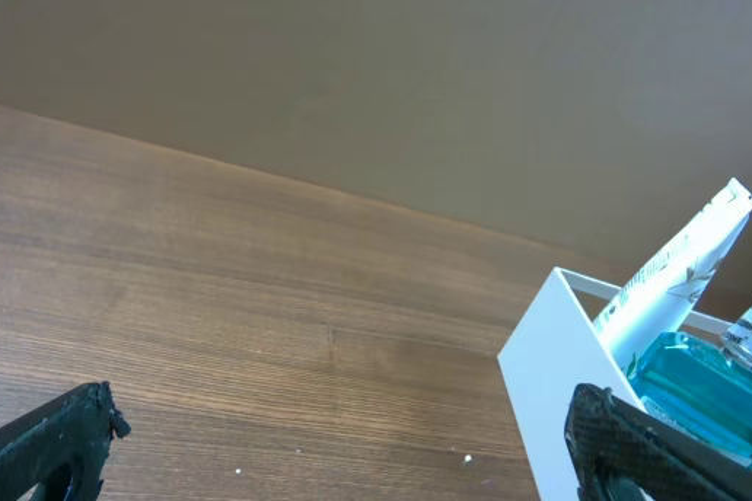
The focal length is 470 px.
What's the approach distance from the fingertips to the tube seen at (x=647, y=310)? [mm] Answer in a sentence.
Counting only the direction the gripper points, the tube is ahead of the jaw tips by 176 millimetres.
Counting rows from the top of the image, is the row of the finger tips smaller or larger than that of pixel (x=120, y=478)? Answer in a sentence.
The row number is smaller for the finger tips.
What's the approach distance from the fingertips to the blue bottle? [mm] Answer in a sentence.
Counting only the direction the gripper points, the blue bottle is ahead of the jaw tips by 126 millimetres.
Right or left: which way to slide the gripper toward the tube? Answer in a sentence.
The side of the gripper that the tube is on is the right.
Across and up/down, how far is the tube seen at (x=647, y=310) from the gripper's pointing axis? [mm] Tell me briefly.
Go 194 millimetres right and 99 millimetres down.
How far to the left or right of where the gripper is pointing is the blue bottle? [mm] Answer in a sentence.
I need to move sideways to line up with the blue bottle, and the move is 207 millimetres right.
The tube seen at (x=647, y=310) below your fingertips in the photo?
No.
